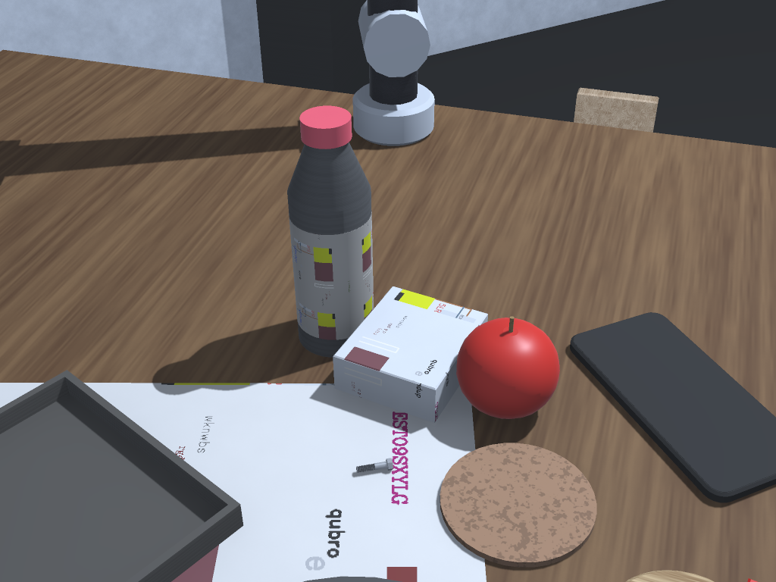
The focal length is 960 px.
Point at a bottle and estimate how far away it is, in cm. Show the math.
Position in the image: (330, 233)
Opposite edges: (290, 232), (371, 230)
Apparent size = √((371 − 290)² + (232 − 230)²) = 81 px
Actual size ≈ 5.0 cm
Distance = focal length × actual size / apparent size = 960 × 5.0 / 81 = 59.3 cm
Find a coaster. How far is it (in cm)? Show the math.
Position in the image: (517, 505)
Opposite edges: (440, 505), (596, 505)
Apparent size = 596 − 440 = 156 px
Actual size ≈ 8.5 cm
Distance = focal length × actual size / apparent size = 960 × 8.5 / 156 = 52.3 cm
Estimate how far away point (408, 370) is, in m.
0.580
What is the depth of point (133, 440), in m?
0.563
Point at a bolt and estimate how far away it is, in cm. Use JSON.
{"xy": [376, 466], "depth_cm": 54.9}
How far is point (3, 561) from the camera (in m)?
0.499
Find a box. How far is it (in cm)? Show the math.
Position in the image: (406, 353)
Opposite edges: (354, 331), (456, 366)
Apparent size = √((456 − 354)² + (366 − 331)²) = 108 px
Actual size ≈ 7.1 cm
Distance = focal length × actual size / apparent size = 960 × 7.1 / 108 = 63.1 cm
